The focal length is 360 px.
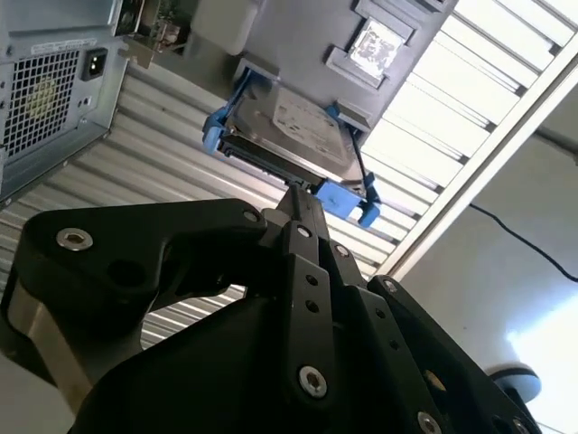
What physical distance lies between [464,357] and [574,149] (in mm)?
570

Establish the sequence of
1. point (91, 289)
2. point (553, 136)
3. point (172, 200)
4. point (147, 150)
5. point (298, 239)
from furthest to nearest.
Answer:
point (553, 136) > point (172, 200) > point (147, 150) > point (298, 239) > point (91, 289)

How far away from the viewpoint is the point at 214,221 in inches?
3.68

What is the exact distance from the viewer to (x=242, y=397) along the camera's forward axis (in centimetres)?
6.2

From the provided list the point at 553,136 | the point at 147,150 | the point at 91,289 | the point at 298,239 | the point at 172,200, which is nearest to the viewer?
the point at 91,289

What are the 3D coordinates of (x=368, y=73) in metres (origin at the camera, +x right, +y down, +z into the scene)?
(0.070, -0.126, 0.315)

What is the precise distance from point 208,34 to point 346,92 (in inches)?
6.89

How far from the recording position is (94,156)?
37.6cm

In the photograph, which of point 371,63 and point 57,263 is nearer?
point 57,263

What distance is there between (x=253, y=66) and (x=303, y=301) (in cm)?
25.0

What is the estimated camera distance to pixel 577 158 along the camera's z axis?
501 millimetres

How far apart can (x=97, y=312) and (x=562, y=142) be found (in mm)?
663

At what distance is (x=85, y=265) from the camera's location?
0.066 meters

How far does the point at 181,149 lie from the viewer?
0.372m

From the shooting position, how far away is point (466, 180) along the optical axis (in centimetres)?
38.8

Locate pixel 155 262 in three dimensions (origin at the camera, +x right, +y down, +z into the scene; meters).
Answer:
(-0.028, 0.010, 0.075)

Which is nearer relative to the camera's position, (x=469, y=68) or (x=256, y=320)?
(x=256, y=320)

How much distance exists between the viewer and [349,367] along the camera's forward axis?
7.8 centimetres

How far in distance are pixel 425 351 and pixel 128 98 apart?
13.77 inches

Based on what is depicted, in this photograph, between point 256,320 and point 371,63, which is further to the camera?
point 371,63

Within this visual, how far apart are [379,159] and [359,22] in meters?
0.133

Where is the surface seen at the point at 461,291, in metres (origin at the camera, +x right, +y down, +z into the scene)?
(0.485, 0.211, 0.998)

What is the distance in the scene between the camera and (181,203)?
0.096 meters
